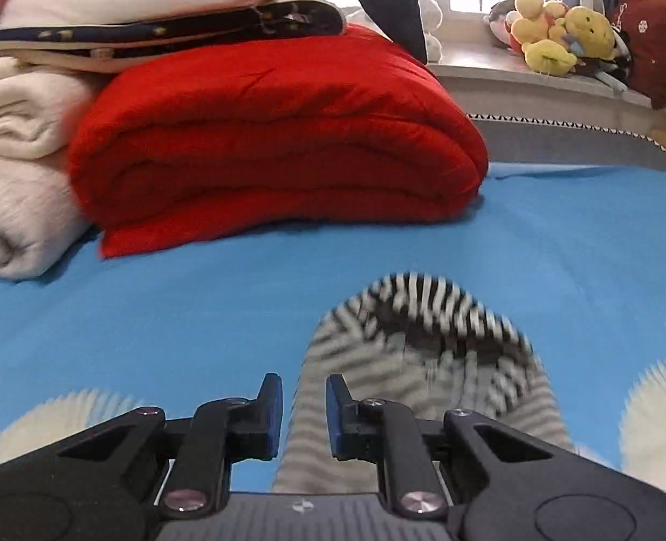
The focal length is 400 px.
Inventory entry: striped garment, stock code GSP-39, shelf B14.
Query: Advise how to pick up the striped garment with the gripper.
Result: Pinch a raised fold of the fabric gently between the fingers and lift slowly so it doesn't snag.
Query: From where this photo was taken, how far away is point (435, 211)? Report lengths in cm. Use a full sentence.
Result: Point (435, 211) is at a depth of 52.8 cm.
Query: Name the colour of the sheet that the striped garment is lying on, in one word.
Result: Blue
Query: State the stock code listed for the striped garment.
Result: The stock code listed for the striped garment is GSP-39.
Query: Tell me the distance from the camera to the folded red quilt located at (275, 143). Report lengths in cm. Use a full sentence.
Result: The folded red quilt located at (275, 143) is at a depth of 43.5 cm.
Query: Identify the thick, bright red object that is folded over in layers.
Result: It is a folded red blanket or quilt.
